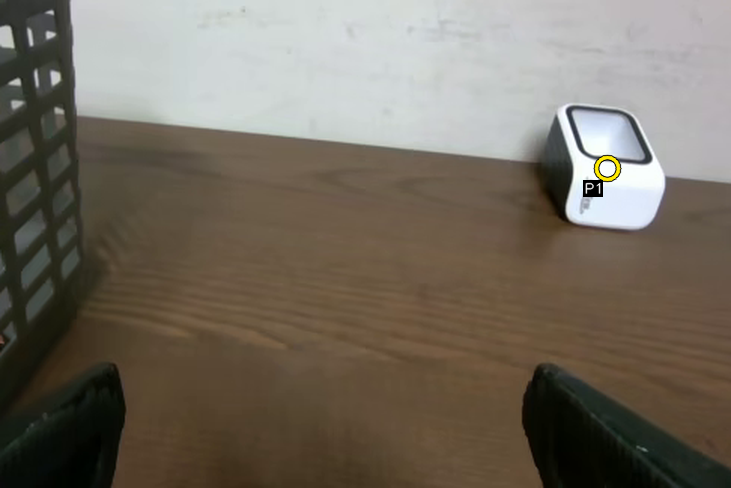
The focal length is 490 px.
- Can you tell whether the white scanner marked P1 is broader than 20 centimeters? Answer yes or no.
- No.
